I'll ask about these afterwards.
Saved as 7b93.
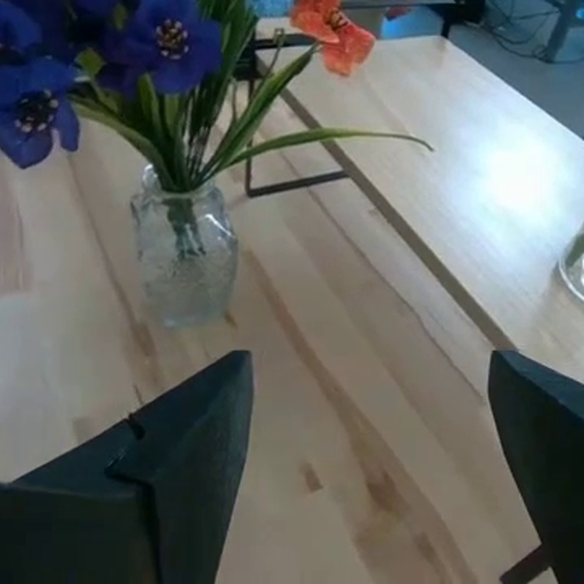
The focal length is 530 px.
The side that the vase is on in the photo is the left.
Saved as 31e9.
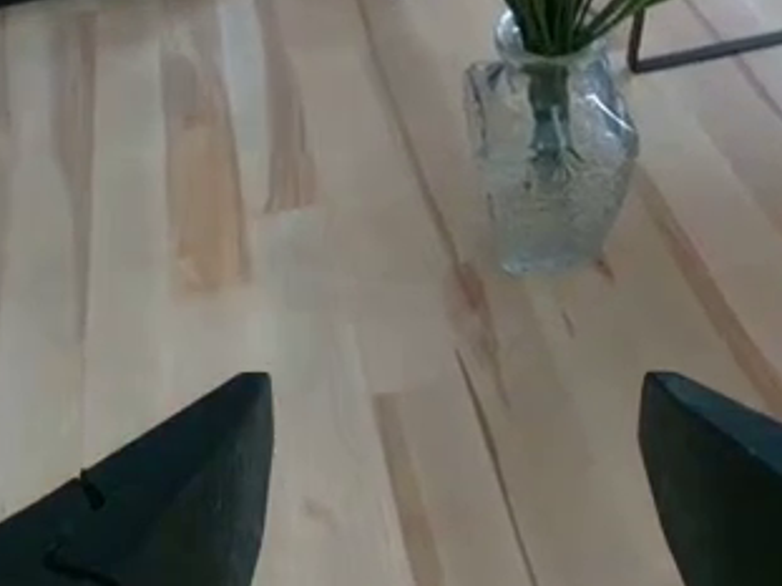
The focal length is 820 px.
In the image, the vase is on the right.
